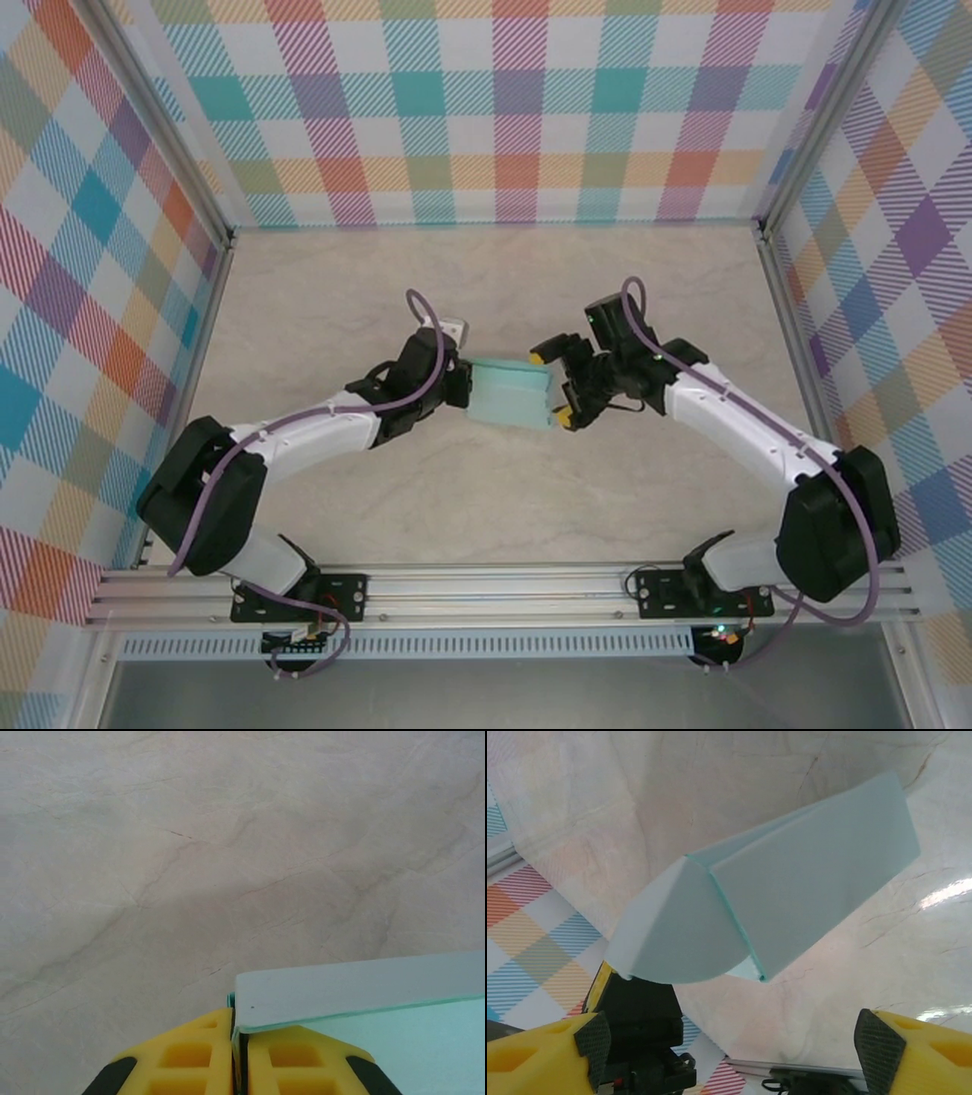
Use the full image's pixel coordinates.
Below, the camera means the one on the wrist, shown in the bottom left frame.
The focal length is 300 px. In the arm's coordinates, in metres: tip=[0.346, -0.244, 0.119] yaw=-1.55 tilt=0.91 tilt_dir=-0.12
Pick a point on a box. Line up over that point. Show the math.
Box: at (364, 993)
Where the gripper would land: (240, 1026)
Offset right in the image ≈ 0.030 m
Offset up in the image ≈ 0.007 m
Image right, in the arm's axes = (cos(yaw), sin(yaw)) = (cos(-1.55), sin(-1.55)) = (0.021, -1.000)
Image up, in the arm's axes = (-sin(yaw), cos(yaw)) = (1.000, 0.021)
Move = offset right · image right + offset up · image up = 0.030 · (0.021, -1.000) + 0.007 · (1.000, 0.021) = (0.008, -0.030) m
New position = tip + move = (0.346, -0.244) + (0.008, -0.030) = (0.354, -0.274) m
Distance to move = √(0.008² + (-0.030)²) = 0.031 m
Lined up before the move (within 0.02 m)? 0.031 ≥ 0.02, so no
